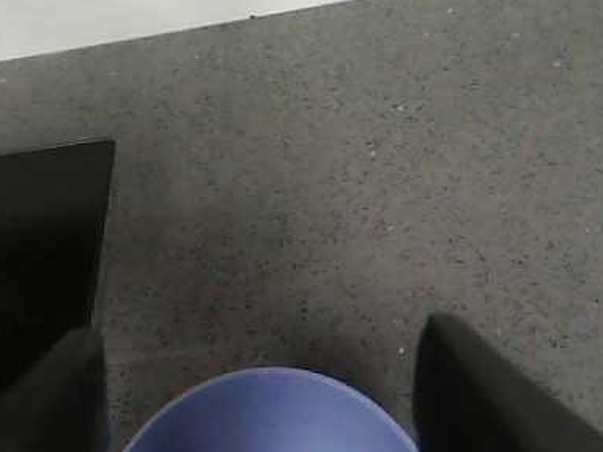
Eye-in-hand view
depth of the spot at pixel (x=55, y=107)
about 0.569 m

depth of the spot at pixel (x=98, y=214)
about 0.503 m

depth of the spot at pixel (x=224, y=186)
about 0.503 m

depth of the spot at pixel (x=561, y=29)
about 0.519 m

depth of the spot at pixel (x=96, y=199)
about 0.510 m

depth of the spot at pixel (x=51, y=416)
about 0.088 m

